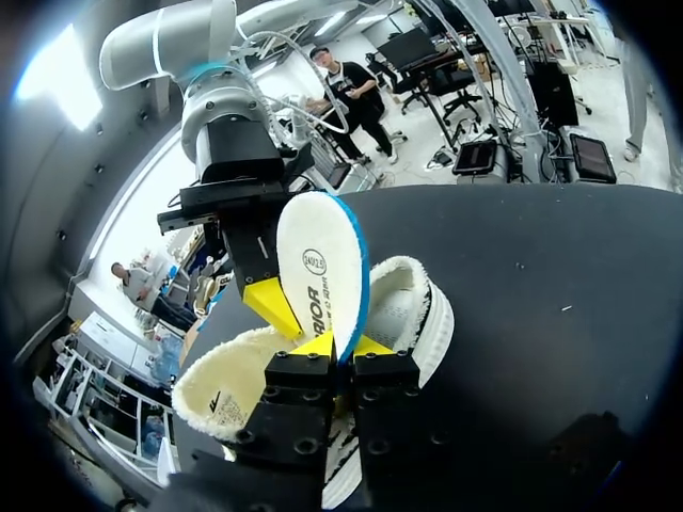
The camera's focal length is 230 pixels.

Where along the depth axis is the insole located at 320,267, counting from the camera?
100 millimetres.
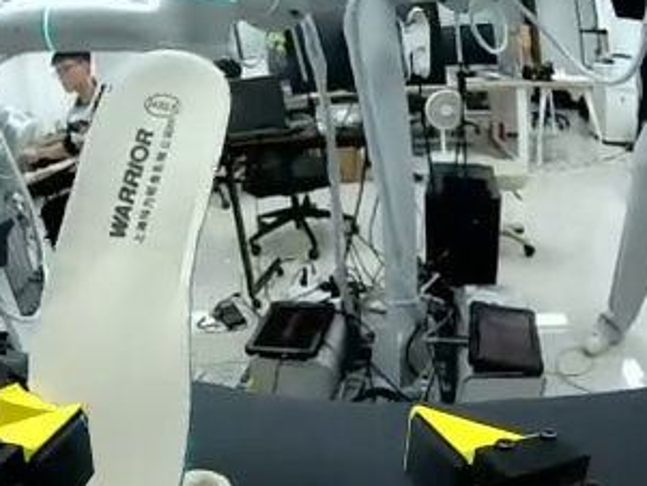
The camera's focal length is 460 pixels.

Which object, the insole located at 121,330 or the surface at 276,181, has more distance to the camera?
The surface at 276,181.
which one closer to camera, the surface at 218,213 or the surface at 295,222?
The surface at 295,222.
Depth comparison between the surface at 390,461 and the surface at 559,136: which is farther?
The surface at 559,136.
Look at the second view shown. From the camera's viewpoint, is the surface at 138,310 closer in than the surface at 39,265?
Yes.
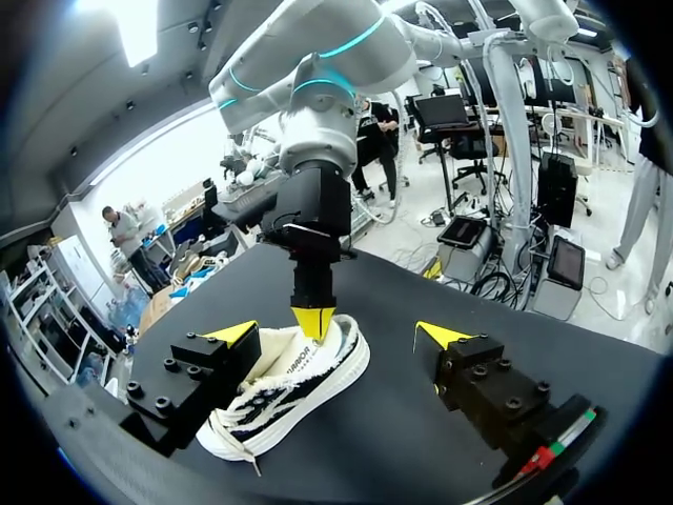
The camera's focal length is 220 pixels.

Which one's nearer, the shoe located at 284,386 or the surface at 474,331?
The shoe located at 284,386.
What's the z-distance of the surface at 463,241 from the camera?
930 millimetres.
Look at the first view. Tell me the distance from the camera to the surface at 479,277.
154 millimetres.
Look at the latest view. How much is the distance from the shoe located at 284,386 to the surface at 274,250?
461 millimetres.
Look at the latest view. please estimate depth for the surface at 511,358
165 millimetres.
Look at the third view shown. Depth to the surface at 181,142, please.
3216 millimetres.
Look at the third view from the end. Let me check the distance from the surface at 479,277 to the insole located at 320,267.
130 millimetres.
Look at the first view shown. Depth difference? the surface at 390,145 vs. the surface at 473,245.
1962 millimetres.
